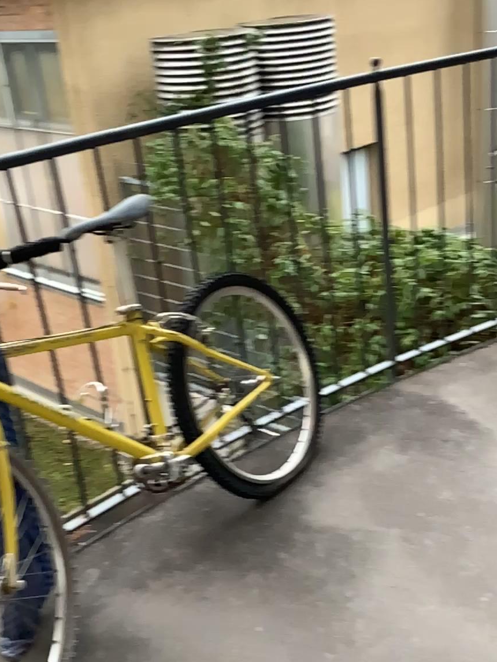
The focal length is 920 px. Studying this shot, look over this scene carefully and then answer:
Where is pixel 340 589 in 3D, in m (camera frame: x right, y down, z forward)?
(0.22, 0.61, 2.14)

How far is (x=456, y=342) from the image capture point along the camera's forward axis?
332 centimetres

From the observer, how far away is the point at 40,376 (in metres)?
2.11

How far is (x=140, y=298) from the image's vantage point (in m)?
2.52

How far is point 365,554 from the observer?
2.26m

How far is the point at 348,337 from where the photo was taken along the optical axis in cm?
308

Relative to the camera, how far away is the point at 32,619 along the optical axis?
2096mm

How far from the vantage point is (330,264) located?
299 cm

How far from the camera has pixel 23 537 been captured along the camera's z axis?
2060 millimetres

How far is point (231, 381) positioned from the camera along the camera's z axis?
105 inches

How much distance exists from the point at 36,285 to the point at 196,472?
781 millimetres

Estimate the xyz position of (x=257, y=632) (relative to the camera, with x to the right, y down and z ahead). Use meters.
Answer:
(0.02, 0.67, 2.02)

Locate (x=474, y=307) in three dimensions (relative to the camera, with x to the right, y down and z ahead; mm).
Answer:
(845, -88, 3441)
